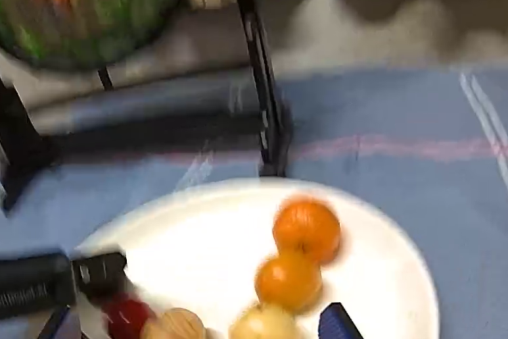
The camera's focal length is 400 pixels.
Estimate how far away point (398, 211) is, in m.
0.279
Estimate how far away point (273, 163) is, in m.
0.357
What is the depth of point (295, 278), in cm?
22.6
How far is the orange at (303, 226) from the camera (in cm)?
26.7
